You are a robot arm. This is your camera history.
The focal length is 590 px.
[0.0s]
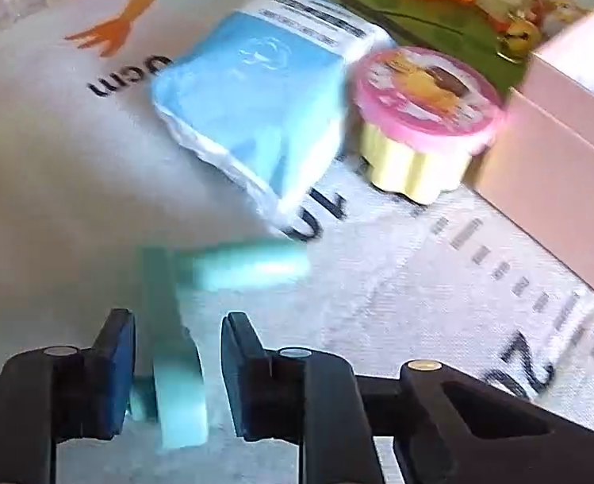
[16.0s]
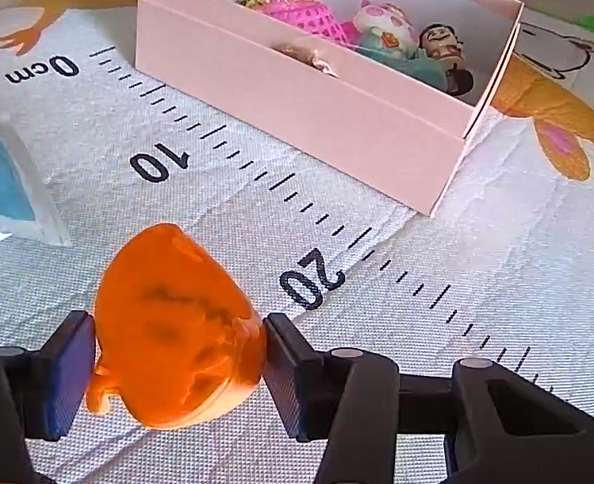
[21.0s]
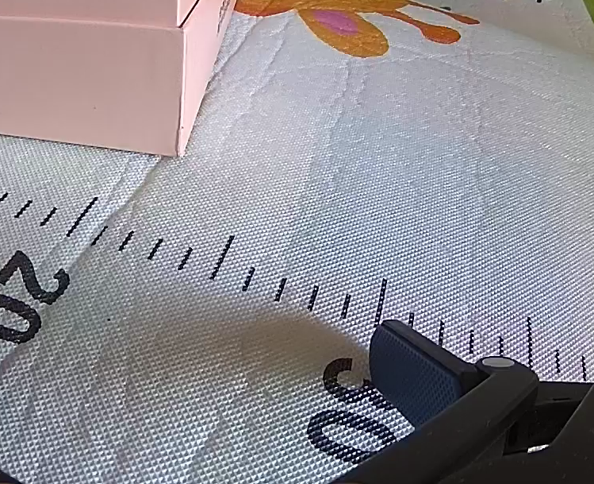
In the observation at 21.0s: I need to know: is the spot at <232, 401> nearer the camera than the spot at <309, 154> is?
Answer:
yes
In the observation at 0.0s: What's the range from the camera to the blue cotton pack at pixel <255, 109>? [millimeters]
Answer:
204 mm
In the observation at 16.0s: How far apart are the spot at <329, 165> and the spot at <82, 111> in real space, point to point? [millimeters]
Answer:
140 mm
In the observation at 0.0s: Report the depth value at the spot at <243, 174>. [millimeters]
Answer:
204 mm
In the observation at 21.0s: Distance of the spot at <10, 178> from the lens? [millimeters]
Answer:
190 mm
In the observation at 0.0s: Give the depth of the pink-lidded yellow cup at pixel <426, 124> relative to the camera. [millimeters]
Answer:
196 mm
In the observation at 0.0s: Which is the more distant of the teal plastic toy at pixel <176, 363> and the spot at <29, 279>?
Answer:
the spot at <29, 279>
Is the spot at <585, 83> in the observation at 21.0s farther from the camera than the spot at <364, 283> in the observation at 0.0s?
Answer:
yes
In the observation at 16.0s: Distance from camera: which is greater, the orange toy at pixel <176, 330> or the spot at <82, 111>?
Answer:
the spot at <82, 111>
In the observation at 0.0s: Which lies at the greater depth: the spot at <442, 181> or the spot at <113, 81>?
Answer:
the spot at <113, 81>
